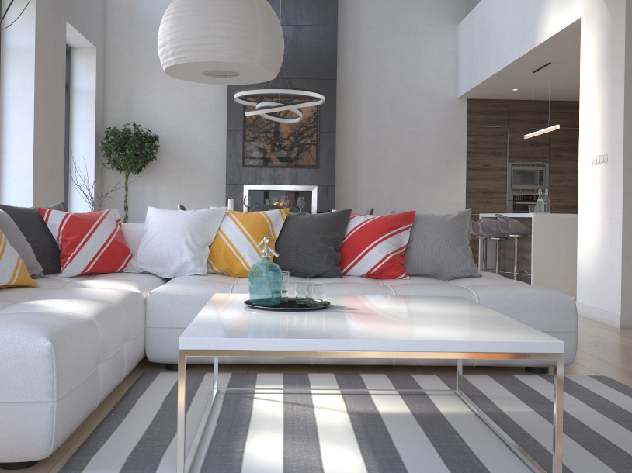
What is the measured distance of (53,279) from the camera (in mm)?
3549

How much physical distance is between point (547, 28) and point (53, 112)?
204 inches

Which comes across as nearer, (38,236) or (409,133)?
(38,236)

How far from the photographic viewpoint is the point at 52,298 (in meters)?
2.83

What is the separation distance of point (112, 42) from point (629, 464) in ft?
29.4

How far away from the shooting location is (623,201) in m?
5.09

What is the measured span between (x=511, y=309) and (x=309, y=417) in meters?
1.32

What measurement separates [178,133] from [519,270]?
16.2ft

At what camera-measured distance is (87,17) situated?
8.65 metres

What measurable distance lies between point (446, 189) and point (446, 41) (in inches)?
83.4

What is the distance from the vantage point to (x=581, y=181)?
5.77 m

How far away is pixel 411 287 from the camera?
3.59 meters

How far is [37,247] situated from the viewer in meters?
3.85

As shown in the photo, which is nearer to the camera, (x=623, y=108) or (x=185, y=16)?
(x=185, y=16)

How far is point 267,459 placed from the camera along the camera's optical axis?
2.21 m

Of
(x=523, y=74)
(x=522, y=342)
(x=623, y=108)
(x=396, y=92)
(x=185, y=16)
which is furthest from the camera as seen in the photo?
(x=396, y=92)

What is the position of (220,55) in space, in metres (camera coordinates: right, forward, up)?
(-0.42, 2.98, 0.79)

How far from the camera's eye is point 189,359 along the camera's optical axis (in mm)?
3400

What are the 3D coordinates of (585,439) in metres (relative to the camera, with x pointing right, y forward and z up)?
(0.95, 2.49, -0.72)

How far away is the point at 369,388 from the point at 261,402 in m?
0.54

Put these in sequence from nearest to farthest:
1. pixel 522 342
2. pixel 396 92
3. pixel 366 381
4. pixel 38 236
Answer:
pixel 522 342 < pixel 366 381 < pixel 38 236 < pixel 396 92

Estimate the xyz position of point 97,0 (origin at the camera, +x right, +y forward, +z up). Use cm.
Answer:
(-294, 910, 318)

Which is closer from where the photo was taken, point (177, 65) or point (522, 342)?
point (522, 342)
